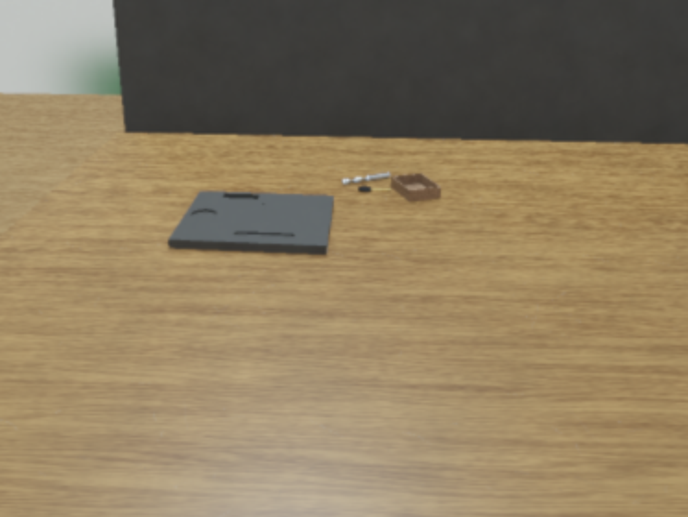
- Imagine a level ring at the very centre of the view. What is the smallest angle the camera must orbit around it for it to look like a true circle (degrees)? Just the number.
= 64
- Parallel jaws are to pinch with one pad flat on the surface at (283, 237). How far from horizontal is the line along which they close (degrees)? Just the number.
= 87
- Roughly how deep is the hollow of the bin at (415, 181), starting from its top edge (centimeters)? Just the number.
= 1.6
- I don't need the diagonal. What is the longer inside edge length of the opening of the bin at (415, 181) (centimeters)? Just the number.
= 6.2
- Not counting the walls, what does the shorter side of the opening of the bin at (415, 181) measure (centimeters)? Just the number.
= 4.8
